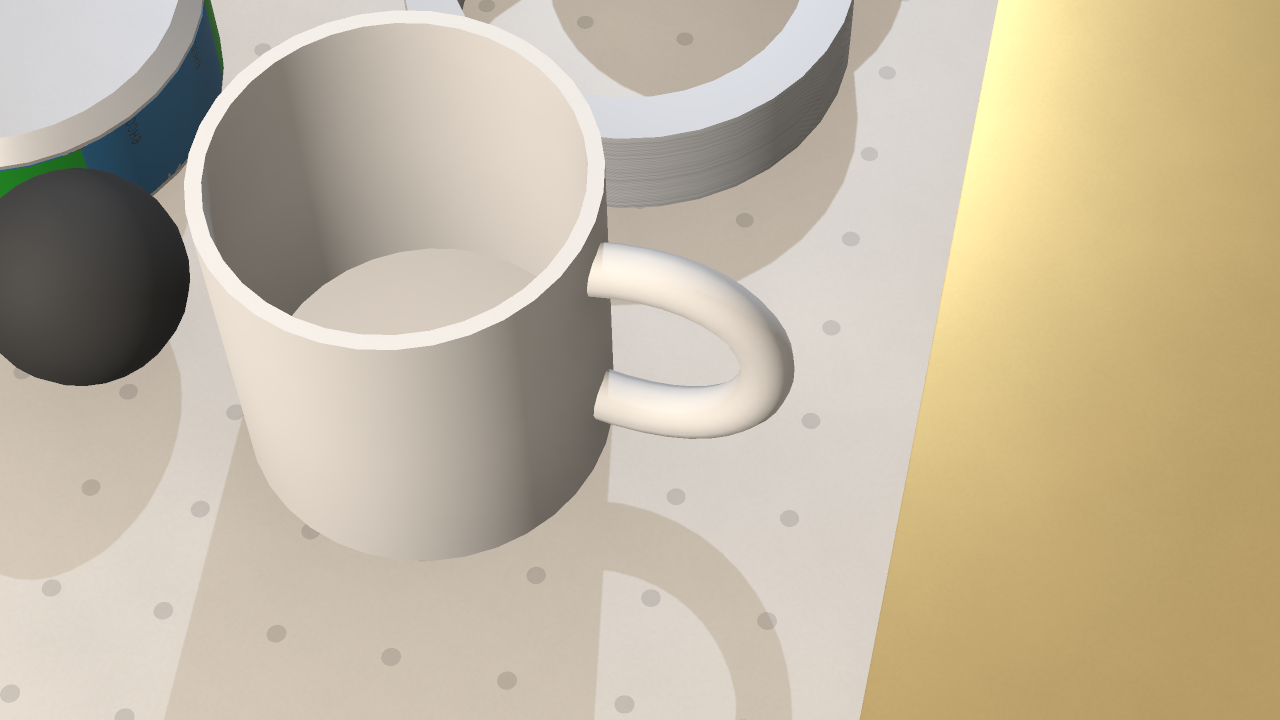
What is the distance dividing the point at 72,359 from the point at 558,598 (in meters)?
0.104

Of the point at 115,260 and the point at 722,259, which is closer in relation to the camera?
the point at 115,260

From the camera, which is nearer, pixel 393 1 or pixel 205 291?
pixel 205 291

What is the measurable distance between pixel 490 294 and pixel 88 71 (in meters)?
0.092

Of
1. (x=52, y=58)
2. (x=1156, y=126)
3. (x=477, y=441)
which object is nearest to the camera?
(x=477, y=441)

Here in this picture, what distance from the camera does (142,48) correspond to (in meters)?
0.497

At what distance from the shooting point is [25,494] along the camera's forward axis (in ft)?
1.584

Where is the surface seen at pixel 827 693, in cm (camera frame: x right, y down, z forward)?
(3.5, 6.2, 45.8)

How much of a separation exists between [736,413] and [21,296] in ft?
0.448

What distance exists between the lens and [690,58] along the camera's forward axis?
539 mm

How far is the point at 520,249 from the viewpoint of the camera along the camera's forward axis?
0.499 meters

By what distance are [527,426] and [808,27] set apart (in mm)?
119

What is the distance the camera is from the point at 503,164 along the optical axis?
18.77 inches

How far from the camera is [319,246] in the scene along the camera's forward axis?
0.493 m

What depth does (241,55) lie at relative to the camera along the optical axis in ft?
1.774

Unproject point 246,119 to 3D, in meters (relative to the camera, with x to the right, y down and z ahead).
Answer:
(-0.071, -0.044, 0.445)

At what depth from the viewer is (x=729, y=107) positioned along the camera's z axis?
19.73 inches

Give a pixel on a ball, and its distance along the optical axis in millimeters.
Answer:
(87, 277), 464 millimeters
